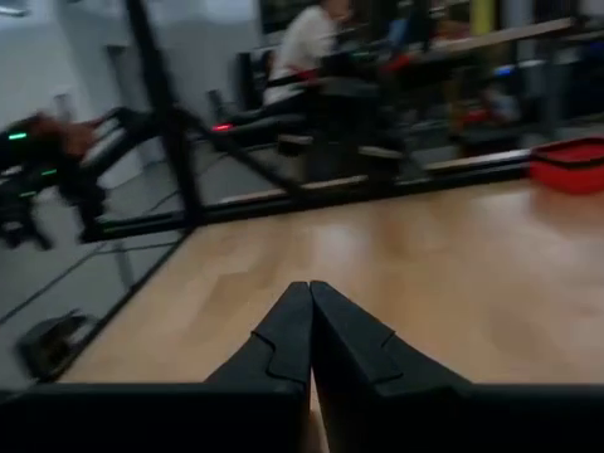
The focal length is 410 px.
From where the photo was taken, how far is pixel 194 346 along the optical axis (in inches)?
16.32

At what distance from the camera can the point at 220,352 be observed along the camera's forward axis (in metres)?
0.398

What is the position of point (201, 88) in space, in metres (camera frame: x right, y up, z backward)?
(-1.261, 1.725, -5.064)

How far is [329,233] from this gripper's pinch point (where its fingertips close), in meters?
0.526

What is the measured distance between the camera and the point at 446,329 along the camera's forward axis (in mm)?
374

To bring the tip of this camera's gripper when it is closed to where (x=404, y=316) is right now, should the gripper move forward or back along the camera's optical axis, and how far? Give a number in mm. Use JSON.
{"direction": "forward", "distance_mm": 294}

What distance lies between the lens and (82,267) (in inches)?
108.54

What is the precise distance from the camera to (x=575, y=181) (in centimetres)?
59.5

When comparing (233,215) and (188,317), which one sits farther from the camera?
(233,215)

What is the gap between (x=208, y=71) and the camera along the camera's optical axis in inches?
197.35

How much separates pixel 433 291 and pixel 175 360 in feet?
0.894

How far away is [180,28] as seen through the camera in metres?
4.806

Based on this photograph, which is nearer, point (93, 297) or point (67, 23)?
point (93, 297)

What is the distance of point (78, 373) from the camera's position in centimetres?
40.5

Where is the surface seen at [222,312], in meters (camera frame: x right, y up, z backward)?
(-0.094, -0.100, -0.471)

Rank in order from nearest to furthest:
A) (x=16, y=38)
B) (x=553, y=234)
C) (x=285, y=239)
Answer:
(x=553, y=234) → (x=285, y=239) → (x=16, y=38)

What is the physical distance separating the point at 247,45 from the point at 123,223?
476.0 centimetres

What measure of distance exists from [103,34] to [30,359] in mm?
6009

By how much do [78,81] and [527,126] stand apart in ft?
16.316

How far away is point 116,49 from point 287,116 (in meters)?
5.880

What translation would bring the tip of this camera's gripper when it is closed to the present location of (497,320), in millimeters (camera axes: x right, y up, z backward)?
(170, -64, -264)

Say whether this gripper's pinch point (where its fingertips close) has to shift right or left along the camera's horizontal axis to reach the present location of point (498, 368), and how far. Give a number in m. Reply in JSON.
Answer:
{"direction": "right", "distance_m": 0.147}

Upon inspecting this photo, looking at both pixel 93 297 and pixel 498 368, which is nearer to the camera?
pixel 498 368

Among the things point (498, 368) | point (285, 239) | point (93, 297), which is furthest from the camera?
point (93, 297)

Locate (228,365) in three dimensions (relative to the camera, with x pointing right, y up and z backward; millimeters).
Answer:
(-11, -21, -62)

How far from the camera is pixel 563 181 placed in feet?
2.005

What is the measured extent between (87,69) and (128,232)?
5284mm
